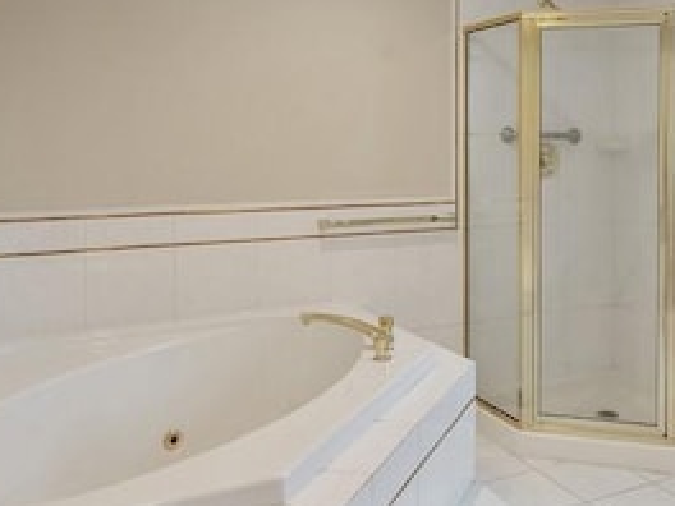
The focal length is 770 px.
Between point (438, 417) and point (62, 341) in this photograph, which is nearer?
point (438, 417)

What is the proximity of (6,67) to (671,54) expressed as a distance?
7.69 ft

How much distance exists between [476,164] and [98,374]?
1.70 m

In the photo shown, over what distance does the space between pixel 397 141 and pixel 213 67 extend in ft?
2.62

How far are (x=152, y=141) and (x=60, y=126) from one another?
29 cm

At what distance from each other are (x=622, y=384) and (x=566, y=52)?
1385mm

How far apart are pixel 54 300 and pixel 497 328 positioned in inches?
66.6

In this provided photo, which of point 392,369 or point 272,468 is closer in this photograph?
point 272,468

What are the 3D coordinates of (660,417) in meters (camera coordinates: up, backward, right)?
(-0.64, -2.89, 1.26)

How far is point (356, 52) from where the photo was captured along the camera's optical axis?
10.1 ft

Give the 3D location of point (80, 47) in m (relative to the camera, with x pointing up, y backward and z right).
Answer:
(0.71, -2.69, -0.85)

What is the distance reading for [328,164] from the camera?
307cm

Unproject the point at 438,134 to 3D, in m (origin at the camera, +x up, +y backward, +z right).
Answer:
(0.51, -3.24, 0.44)

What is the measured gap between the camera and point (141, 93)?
2.78 meters

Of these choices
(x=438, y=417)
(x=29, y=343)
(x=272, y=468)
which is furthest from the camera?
(x=29, y=343)

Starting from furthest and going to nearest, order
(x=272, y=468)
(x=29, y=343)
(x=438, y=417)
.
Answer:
1. (x=29, y=343)
2. (x=438, y=417)
3. (x=272, y=468)

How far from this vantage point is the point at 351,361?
2567 millimetres

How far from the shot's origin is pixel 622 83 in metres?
2.91

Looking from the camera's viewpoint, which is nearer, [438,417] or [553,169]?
[438,417]

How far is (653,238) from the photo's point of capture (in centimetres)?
290

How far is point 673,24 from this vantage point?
2716mm

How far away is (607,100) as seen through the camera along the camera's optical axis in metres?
2.97

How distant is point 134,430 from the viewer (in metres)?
2.52
